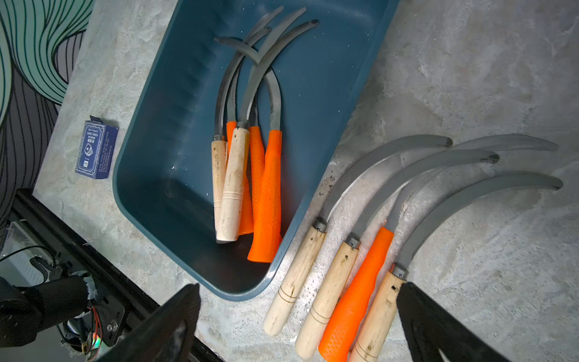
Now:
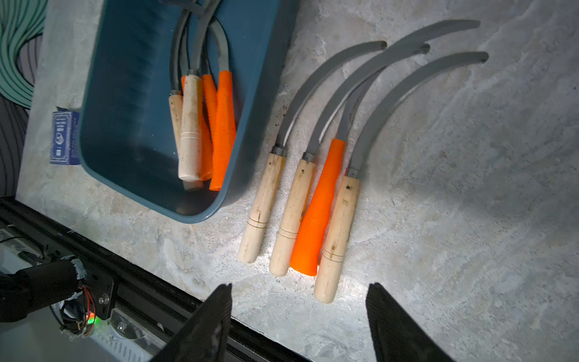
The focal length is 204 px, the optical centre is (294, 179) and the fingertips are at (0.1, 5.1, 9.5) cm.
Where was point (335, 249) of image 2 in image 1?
[371, 350]
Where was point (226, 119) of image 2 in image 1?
[273, 185]
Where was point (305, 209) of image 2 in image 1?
[341, 295]
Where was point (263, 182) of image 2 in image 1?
[301, 256]
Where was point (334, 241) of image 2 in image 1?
[371, 341]
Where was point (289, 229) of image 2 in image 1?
[323, 314]
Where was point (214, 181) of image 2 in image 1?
[254, 253]
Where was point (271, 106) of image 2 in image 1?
[320, 177]
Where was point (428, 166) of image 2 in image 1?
[480, 282]
